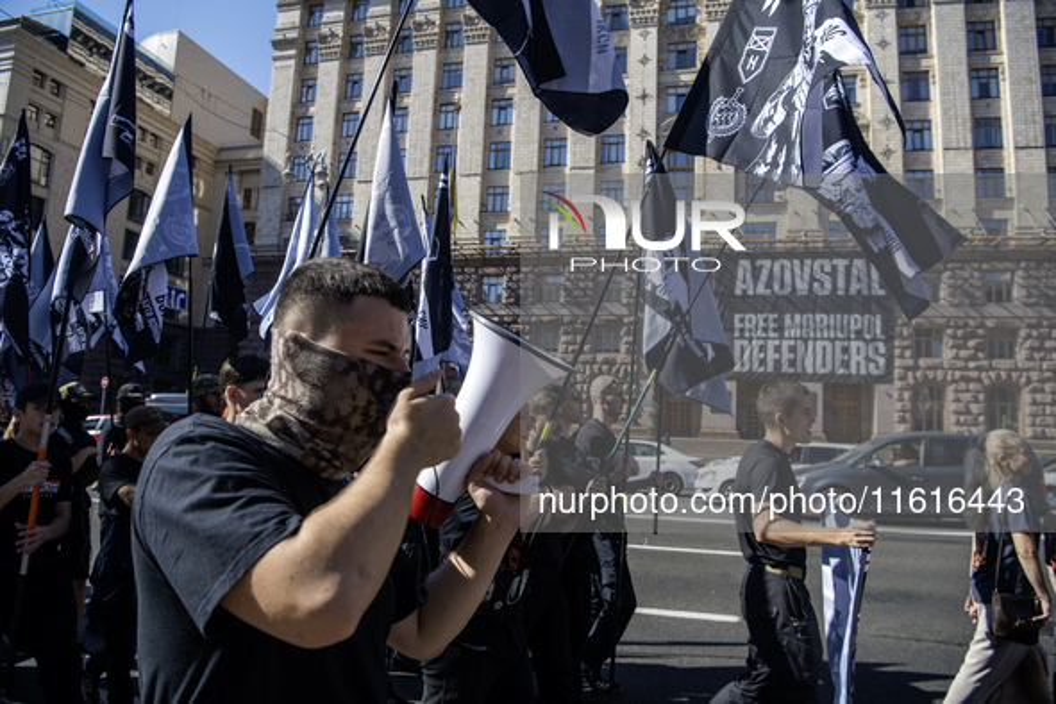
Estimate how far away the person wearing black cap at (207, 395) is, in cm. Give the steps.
Edges: (207, 373), (207, 414)
Actual span: about 31.7 cm
Apparent span = 414 - 373 = 41 px
Focal length: about 700 px
Depth = focal length * actual span / apparent span = 700 * 31.7 / 41 = 541.2 cm
